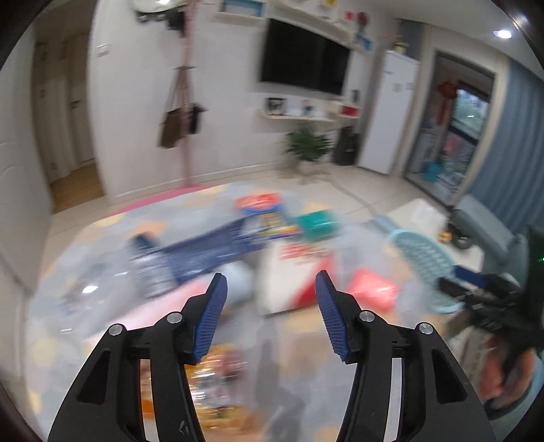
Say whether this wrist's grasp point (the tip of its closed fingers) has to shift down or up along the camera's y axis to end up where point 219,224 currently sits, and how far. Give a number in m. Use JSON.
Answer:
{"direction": "up", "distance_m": 0.036}

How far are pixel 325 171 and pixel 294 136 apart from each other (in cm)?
61.5

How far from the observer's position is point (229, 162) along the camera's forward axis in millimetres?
1827

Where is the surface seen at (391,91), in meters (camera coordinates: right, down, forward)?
(1.439, -1.604, 1.830)

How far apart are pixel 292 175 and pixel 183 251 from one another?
200.8 centimetres

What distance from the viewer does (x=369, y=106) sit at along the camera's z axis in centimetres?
225.3

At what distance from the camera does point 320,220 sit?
0.934ft

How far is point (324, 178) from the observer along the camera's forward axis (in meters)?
2.140

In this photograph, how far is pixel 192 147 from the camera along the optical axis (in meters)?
1.548

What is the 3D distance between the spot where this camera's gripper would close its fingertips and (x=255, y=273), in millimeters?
109

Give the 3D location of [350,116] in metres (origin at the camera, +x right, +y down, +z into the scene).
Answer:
(0.907, -1.255, 2.067)

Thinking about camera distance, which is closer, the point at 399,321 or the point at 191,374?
the point at 191,374

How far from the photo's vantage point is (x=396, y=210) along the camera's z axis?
1066 mm

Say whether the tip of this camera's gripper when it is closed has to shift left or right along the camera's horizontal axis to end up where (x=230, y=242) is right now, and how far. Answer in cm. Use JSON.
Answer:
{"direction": "left", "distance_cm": 4.1}

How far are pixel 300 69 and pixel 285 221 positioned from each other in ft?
6.158

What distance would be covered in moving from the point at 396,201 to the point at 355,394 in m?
2.463

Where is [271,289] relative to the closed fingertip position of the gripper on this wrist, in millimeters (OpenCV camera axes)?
(-1, 27, 66)

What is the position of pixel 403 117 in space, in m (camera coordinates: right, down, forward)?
(1.629, -1.335, 1.969)

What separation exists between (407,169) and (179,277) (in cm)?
340.6

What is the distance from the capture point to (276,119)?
1.799 metres

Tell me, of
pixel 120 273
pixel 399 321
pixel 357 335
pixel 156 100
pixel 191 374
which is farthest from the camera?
pixel 156 100

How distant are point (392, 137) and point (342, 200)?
1.295 meters

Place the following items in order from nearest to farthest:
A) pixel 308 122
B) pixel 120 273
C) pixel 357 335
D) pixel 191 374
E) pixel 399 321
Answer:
pixel 357 335, pixel 191 374, pixel 120 273, pixel 399 321, pixel 308 122

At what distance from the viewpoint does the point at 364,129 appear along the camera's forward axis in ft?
7.853

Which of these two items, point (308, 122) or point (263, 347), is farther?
point (308, 122)

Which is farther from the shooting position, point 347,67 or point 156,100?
point 347,67

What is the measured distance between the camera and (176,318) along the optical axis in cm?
7.1
